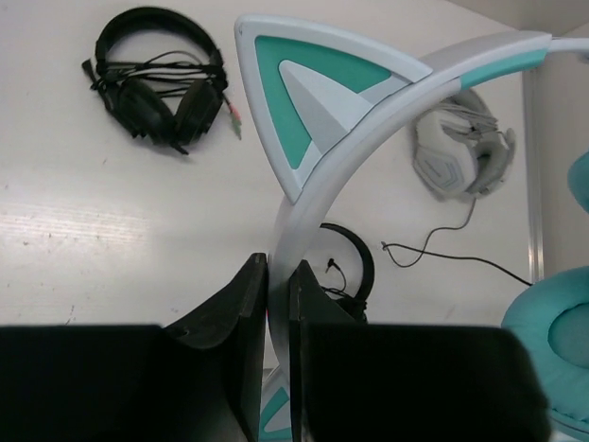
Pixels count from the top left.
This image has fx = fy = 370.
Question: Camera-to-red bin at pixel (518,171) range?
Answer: Not in the image.

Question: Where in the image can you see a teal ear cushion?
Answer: (557,358)

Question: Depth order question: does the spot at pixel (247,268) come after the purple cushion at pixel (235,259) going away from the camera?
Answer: Not visible.

